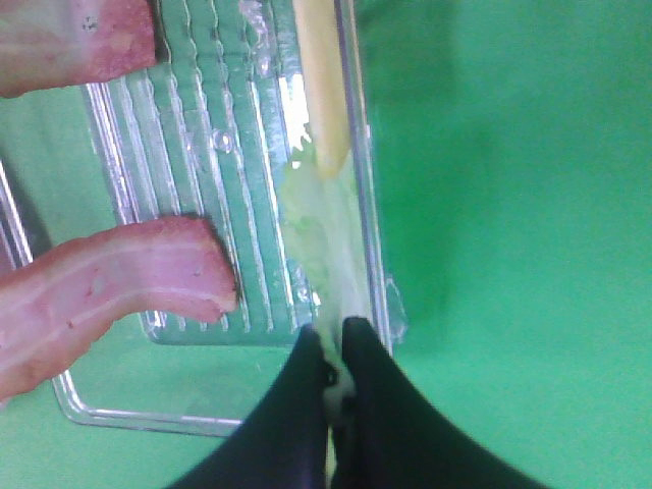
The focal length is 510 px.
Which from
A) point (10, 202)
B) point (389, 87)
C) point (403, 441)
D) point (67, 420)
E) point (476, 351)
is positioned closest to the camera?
point (403, 441)

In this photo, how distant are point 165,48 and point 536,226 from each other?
15.7 cm

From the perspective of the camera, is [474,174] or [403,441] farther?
[474,174]

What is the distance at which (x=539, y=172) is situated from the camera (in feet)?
0.59

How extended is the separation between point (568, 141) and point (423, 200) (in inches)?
2.10

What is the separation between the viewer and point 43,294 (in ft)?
0.62

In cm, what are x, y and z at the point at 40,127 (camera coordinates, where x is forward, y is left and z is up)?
(22.6, 12.5, 4.3)

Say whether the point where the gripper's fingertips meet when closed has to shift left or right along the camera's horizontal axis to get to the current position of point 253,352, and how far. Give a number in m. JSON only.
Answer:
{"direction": "left", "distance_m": 0.034}

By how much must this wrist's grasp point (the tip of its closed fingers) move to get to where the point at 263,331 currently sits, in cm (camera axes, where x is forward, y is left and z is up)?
(10.9, 2.8, -1.6)

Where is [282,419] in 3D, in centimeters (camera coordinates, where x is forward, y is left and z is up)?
(7.8, 0.6, -2.9)

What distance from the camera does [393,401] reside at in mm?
82

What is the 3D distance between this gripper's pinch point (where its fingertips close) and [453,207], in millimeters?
95

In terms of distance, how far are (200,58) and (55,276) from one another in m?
0.10

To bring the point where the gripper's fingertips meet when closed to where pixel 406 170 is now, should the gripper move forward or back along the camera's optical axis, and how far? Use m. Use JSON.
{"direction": "forward", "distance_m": 0.072}

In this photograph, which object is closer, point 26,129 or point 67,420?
point 26,129

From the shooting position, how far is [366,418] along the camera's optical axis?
3.09 inches

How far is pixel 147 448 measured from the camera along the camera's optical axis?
275 millimetres

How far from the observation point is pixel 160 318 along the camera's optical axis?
242mm

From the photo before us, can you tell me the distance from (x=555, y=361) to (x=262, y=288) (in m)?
0.12

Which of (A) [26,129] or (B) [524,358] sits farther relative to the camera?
(A) [26,129]

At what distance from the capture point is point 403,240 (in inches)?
7.94

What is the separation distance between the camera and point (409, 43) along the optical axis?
0.586ft

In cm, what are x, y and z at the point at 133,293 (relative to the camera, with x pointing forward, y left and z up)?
(22.3, 8.3, -3.0)

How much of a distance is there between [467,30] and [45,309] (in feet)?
0.59

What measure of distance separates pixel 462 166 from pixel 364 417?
127 millimetres

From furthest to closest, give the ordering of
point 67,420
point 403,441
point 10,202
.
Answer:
point 67,420, point 10,202, point 403,441

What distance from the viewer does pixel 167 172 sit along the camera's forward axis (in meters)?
0.22
